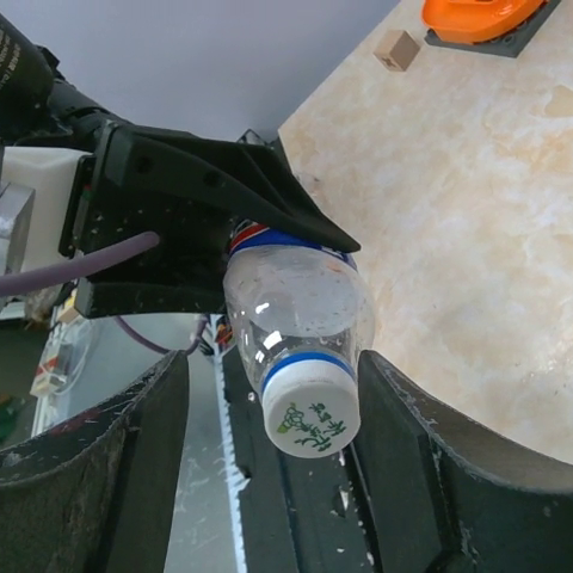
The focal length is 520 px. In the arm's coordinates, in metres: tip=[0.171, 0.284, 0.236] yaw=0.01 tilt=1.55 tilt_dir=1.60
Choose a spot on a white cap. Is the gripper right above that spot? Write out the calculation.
White cap: pixel (310, 390)
Where the gripper would land: (326, 389)
Gap right in the image ≈ -0.005 m
Gap up in the image ≈ 0.001 m
Image right, in the arm's axes = (cos(yaw), sin(yaw)) = (cos(0.01), sin(0.01)) = (1.000, 0.010)
Image up, in the arm's axes = (-sin(yaw), cos(yaw)) = (-0.010, 1.000)
Move = gap right * image right + gap up * image up = -0.005 * (1.000, 0.010) + 0.001 * (-0.010, 1.000) = (-0.005, 0.001) m
Goal = tip + move = (0.171, 0.284) + (-0.005, 0.001) = (0.166, 0.285) m
Distance to move = sqrt((-0.005)^2 + 0.001^2) = 0.005 m
Lined up (within 0.02 m)? 0.005 < 0.02, so yes
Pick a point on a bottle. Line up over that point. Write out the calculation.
Bottle: pixel (296, 291)
Where the gripper would land: (326, 389)
Gap right in the image ≈ -0.019 m
Gap up in the image ≈ 0.054 m
Image right, in the arm's axes = (cos(yaw), sin(yaw)) = (cos(0.01), sin(0.01)) = (1.000, 0.010)
Image up, in the arm's axes = (-sin(yaw), cos(yaw)) = (-0.010, 1.000)
Move = gap right * image right + gap up * image up = -0.019 * (1.000, 0.010) + 0.054 * (-0.010, 1.000) = (-0.020, 0.054) m
Goal = tip + move = (0.171, 0.284) + (-0.020, 0.054) = (0.151, 0.338) m
Distance to move = sqrt((-0.020)^2 + 0.054^2) = 0.058 m
Already lined up (within 0.02 m)? 0.058 >= 0.02, so no
